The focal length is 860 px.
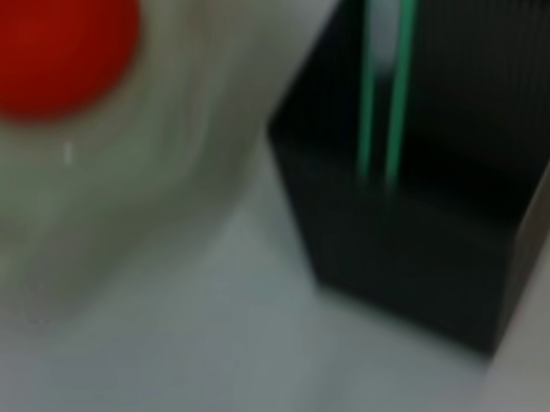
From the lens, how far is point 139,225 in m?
0.36

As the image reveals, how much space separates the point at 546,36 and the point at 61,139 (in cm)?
21.2

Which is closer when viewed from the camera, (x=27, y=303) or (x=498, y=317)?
(x=498, y=317)

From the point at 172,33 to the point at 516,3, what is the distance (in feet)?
0.59

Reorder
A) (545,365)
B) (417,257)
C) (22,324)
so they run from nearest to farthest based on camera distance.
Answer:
(417,257) < (545,365) < (22,324)

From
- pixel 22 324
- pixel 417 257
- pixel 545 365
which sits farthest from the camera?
pixel 22 324

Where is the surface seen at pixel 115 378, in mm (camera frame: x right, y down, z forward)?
(-61, 66, 332)

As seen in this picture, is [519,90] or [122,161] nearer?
[519,90]

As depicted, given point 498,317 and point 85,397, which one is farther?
point 85,397

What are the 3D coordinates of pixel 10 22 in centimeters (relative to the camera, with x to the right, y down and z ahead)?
(-10.1, -7.1, 34.6)

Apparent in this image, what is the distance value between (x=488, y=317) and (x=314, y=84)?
91mm

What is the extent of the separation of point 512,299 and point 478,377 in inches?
1.58

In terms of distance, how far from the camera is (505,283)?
24.2 cm

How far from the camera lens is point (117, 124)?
1.234ft

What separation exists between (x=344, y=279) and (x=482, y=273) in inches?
2.86

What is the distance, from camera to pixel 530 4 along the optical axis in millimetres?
246

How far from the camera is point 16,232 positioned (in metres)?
0.36

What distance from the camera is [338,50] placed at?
0.870 ft

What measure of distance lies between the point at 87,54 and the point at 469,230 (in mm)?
197

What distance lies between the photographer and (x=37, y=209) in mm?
367

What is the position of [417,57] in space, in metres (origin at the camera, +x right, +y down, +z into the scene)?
(0.047, -0.049, 0.285)

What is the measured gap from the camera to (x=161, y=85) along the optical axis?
0.39 meters

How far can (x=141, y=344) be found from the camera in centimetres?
33.7
